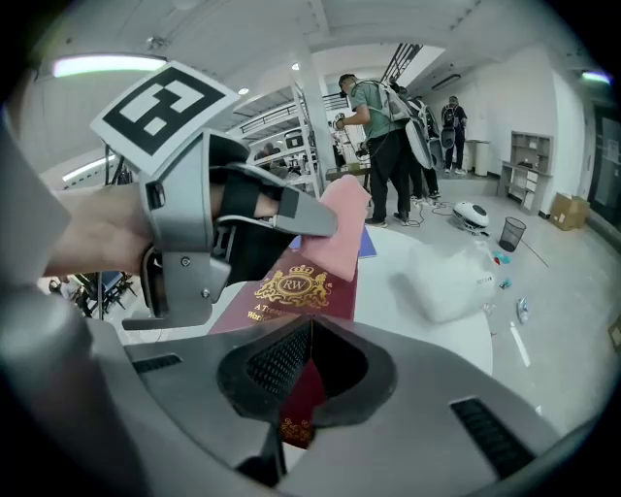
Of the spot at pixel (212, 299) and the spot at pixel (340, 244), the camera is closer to the spot at pixel (212, 299).
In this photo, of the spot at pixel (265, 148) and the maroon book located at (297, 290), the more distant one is the spot at pixel (265, 148).
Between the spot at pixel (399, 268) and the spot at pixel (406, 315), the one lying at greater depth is the spot at pixel (399, 268).
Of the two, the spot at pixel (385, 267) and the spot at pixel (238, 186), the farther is the spot at pixel (385, 267).
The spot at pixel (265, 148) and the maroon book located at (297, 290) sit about 296 centimeters from each other.
